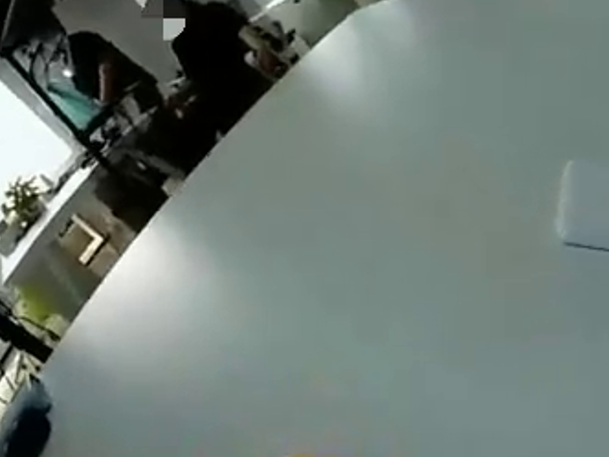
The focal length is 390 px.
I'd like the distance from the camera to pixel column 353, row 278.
The camera is 20.2 cm from pixel column 353, row 278.
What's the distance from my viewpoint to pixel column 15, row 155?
It's roughly 308.8 cm from the lens.
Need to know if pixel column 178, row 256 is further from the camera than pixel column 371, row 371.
Yes
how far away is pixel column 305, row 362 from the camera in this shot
Approximately 17.8 cm.
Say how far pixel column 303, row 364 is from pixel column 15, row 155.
Somewhere around 418.1 cm.
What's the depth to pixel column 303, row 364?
About 17.8 cm.
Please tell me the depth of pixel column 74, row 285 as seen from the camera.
Depth: 160.3 cm.
